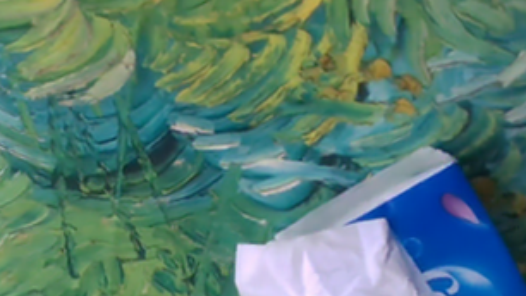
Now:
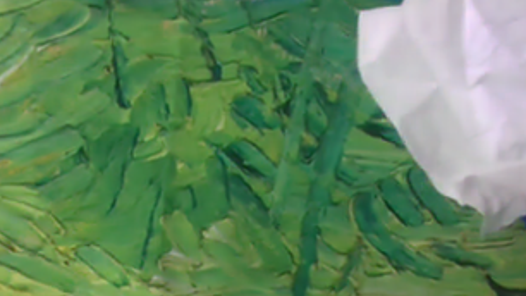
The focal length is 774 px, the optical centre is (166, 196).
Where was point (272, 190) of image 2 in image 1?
out of view
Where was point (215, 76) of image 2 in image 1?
[140, 256]
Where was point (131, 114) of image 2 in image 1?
[80, 282]
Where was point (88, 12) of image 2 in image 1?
[46, 210]
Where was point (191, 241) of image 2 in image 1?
out of view
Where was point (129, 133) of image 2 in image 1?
out of view
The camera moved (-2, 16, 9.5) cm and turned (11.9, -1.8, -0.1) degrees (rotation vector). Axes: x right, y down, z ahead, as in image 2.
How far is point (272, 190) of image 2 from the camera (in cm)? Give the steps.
Same point in image 1: out of view, so can't triangulate
Estimated depth ≈ 29.5 cm
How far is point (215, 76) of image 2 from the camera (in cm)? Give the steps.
Same point in image 1: (140, 256)
Lens distortion: small
With the camera's turn undone = (140, 256) rotated by (-11.9, 1.8, 0.1) degrees = (164, 423)
Shift in y = 423 - 76 = 347 px
Pixels from centre = 423 - 196 = 227 px
Depth = (focal length * move down - pixels from centre * move ahead) / shift = (774 * 16 - 227 * 9.5) / 347 = (12384 - 2156.5) / 347 = 10227.5 / 347 = 29.5 cm
